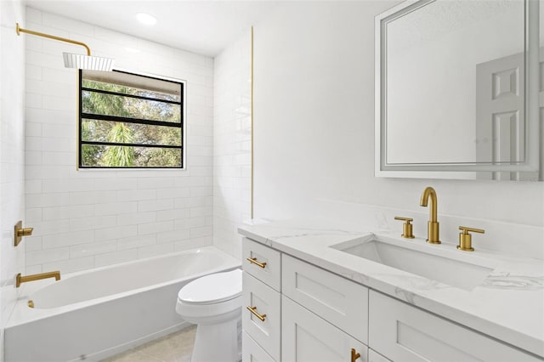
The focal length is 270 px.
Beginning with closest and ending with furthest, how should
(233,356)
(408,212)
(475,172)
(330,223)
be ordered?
1. (475,172)
2. (408,212)
3. (330,223)
4. (233,356)

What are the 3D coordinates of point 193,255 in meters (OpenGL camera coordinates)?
(-0.84, -0.79, -2.88)

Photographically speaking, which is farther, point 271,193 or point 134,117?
point 134,117

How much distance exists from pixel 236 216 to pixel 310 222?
1.30 m

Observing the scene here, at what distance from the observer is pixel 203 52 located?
2.92m

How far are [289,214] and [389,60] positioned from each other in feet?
3.79

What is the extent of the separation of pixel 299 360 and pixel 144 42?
2.96m

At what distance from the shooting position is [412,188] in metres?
1.25

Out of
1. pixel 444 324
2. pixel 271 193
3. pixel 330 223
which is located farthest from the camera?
pixel 271 193

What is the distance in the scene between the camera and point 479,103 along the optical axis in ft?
3.33

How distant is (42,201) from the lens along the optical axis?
87.5 inches

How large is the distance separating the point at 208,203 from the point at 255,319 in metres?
1.98

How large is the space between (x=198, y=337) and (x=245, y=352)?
56cm

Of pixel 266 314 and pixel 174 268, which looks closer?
pixel 266 314

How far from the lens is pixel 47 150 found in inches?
88.0

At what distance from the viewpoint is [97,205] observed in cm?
247

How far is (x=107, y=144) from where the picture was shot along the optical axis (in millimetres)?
2561

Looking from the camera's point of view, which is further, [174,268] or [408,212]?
[174,268]

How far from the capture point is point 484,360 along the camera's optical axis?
56 cm

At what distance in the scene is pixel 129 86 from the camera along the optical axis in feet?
8.71

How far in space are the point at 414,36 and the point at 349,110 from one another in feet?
1.46

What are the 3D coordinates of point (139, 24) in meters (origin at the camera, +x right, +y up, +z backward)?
(-1.17, 1.39, -2.39)

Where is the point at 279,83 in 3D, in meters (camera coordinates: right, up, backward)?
(0.06, 0.74, -2.07)
